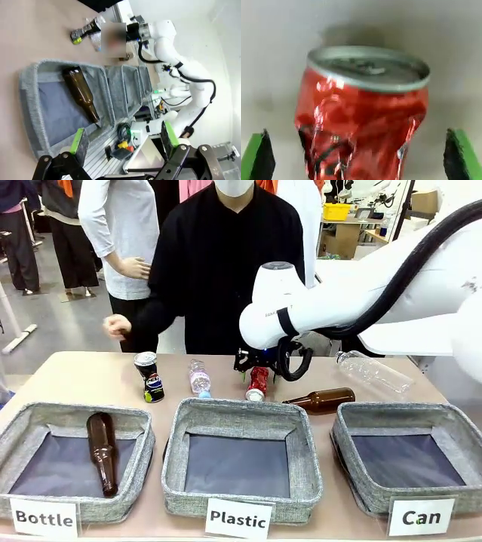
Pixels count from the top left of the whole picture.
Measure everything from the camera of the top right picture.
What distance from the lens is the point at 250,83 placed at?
0.164 meters

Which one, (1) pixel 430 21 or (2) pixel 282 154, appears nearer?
(1) pixel 430 21

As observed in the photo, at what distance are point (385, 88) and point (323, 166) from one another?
0.141 ft

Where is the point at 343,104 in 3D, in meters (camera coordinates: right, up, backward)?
(-0.007, -0.006, -0.116)

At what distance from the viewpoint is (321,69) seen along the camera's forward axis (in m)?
0.117

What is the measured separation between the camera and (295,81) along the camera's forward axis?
16.3 cm

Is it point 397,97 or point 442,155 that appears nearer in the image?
point 397,97

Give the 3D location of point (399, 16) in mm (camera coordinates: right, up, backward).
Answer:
(19, 35, -149)

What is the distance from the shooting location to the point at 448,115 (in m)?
0.169

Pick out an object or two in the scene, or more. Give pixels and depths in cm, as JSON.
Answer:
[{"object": "red can", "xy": [362, 138], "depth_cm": 12.2}]

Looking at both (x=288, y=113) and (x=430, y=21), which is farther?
(x=288, y=113)

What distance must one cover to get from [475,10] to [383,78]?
0.066 m

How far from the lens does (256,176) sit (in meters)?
0.112

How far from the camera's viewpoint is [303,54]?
0.516 feet

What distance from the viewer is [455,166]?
0.125m

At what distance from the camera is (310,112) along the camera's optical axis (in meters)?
0.122

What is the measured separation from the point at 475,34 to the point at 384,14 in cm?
4.8
